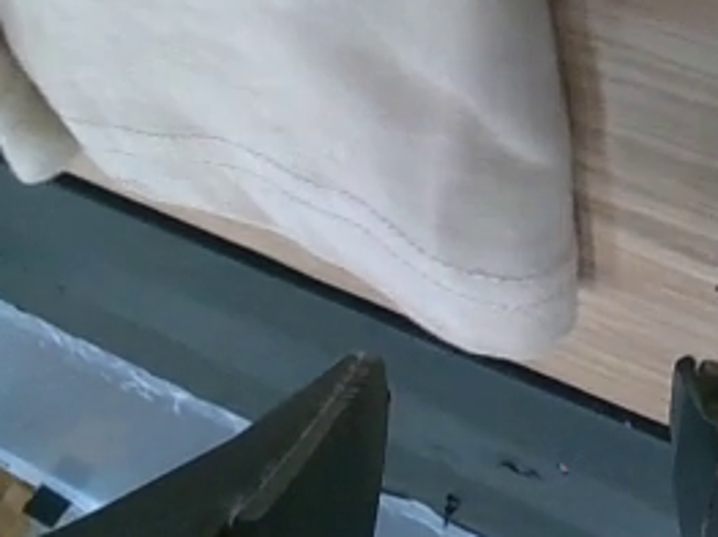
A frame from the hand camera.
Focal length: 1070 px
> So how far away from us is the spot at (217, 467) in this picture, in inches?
4.0 inches or so.
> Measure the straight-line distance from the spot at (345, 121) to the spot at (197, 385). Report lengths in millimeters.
Approximately 197 millimeters.
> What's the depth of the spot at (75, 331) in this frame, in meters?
The camera is 0.373 meters from the spot at (75, 331).
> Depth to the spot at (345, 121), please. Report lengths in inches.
About 6.5 inches from the camera.
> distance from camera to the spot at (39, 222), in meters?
I'd estimate 0.304 meters.
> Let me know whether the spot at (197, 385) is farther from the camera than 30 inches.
no
